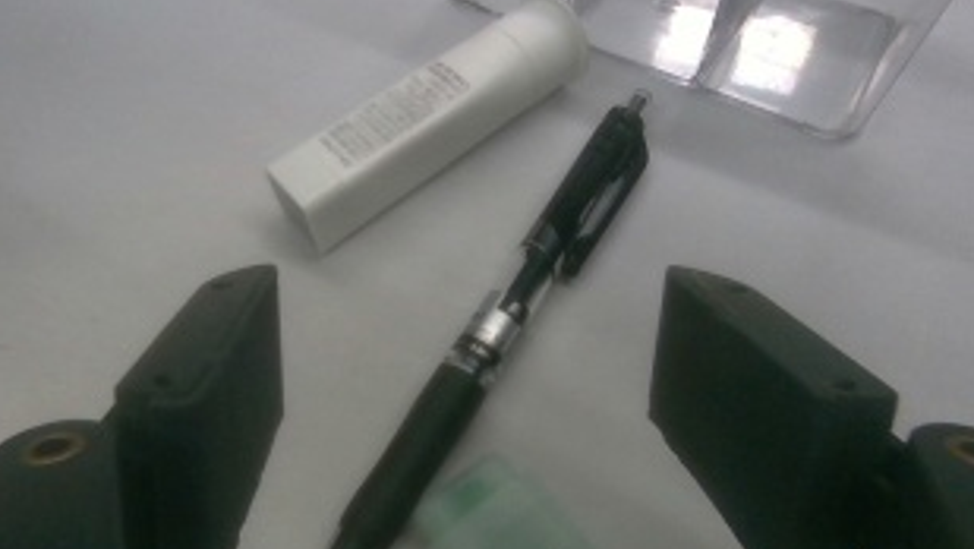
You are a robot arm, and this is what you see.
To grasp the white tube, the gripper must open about 2.5 cm.
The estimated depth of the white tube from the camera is 17.0 cm.
